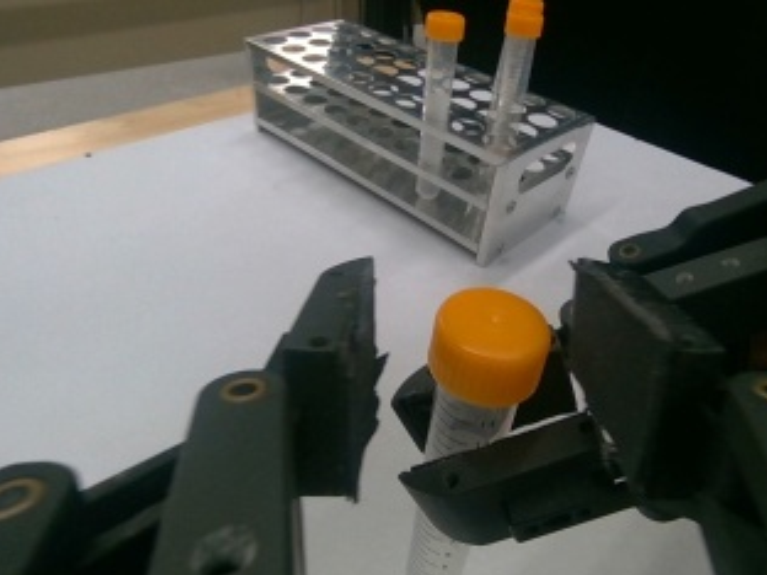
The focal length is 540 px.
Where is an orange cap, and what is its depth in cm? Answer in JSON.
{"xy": [490, 340], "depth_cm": 9.3}
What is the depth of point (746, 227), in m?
0.130
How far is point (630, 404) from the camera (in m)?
0.076
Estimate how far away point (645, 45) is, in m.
0.938
